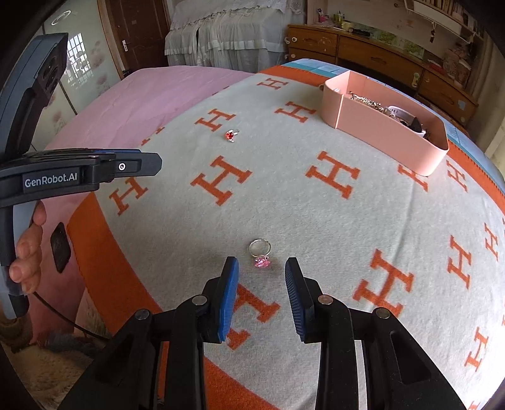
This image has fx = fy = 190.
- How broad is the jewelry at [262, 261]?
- 15 millimetres
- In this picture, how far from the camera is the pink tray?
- 190 millimetres
